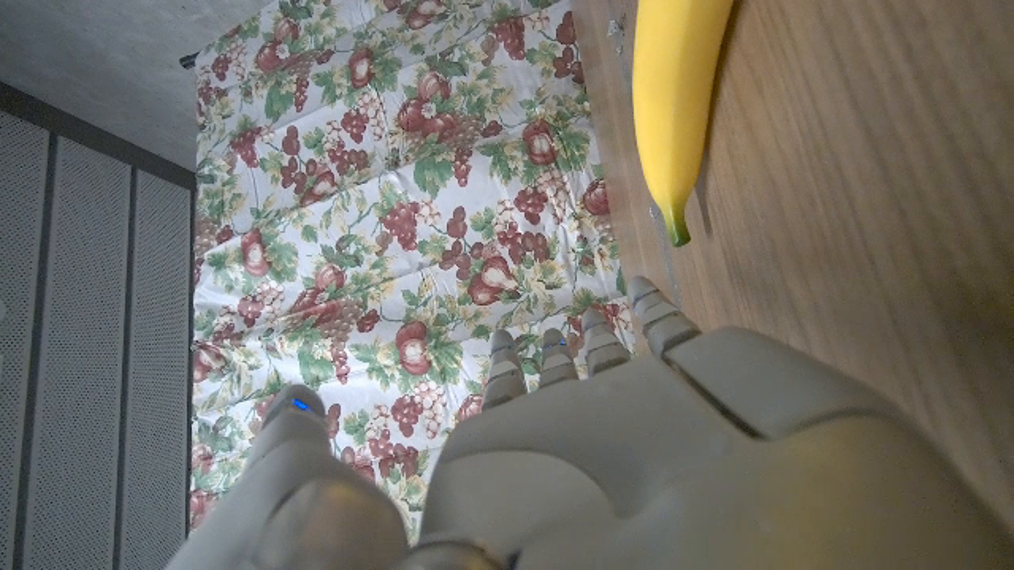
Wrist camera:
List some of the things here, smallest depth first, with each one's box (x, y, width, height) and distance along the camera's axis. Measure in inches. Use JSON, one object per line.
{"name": "yellow banana", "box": [632, 0, 102, 247], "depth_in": 6.3}
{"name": "floral fruit-print cloth", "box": [190, 0, 444, 537], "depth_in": 27.4}

